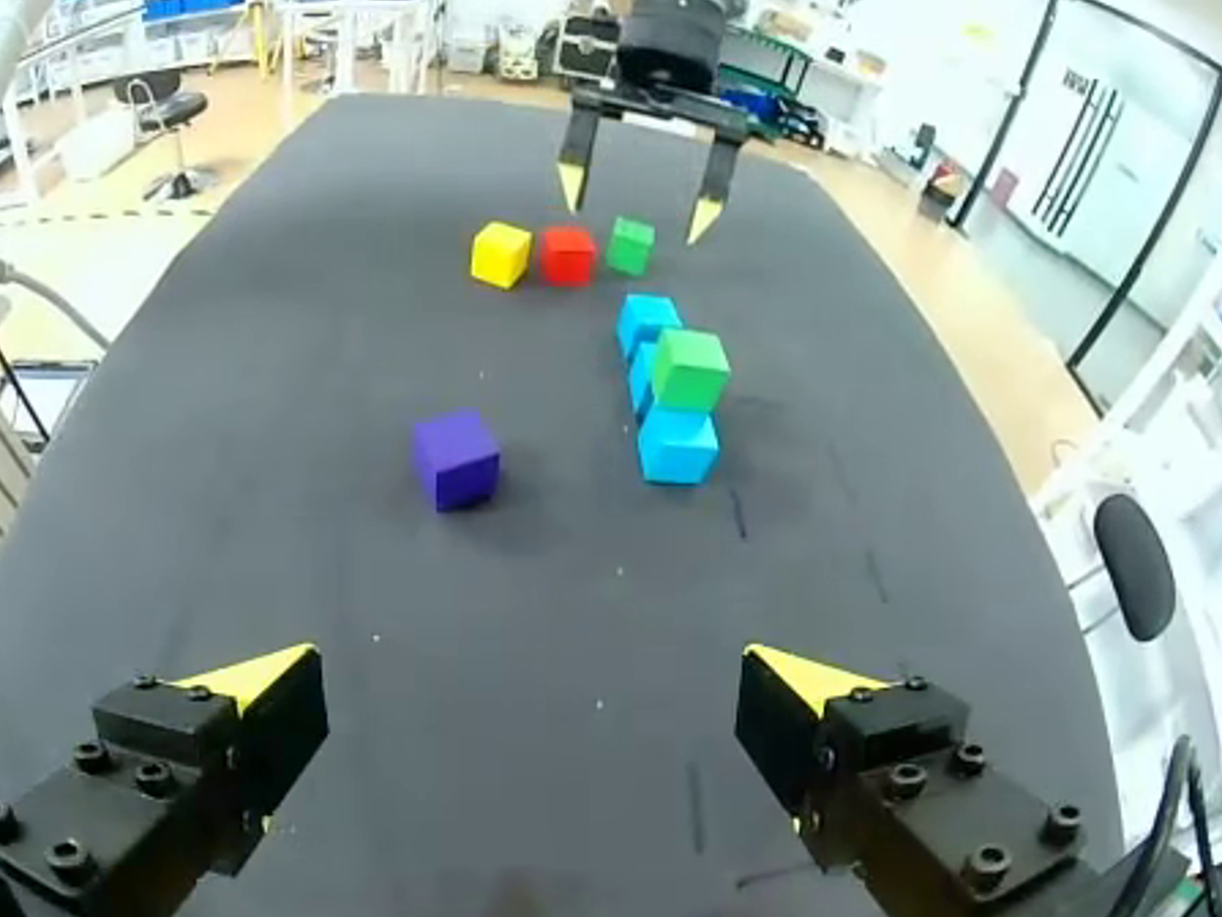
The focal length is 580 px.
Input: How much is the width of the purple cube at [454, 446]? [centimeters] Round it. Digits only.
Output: 4
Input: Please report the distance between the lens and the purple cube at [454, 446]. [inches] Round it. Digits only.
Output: 10
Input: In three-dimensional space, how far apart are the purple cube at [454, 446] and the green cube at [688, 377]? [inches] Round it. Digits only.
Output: 5
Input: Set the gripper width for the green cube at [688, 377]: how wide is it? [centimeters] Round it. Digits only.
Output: 3
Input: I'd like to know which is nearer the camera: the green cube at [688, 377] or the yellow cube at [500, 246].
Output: green cube
